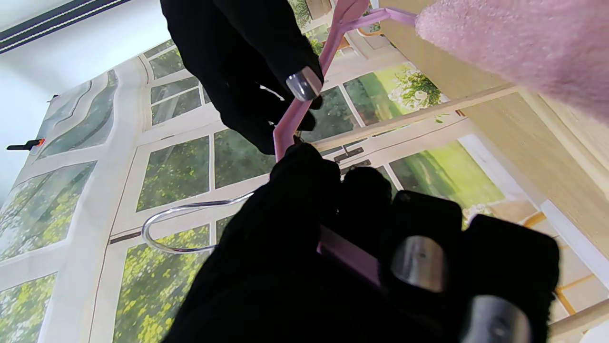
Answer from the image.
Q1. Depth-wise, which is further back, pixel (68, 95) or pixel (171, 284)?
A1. Pixel (68, 95).

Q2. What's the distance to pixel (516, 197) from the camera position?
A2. 0.460 m.

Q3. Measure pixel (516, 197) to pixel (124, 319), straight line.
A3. 0.725 m.

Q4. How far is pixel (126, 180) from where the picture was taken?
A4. 0.643 m.

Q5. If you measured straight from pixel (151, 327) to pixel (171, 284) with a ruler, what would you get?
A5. 0.071 m.

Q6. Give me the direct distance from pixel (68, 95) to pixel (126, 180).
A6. 0.552 m.

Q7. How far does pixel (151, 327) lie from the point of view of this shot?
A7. 0.440 m.

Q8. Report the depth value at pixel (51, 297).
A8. 0.486 m.

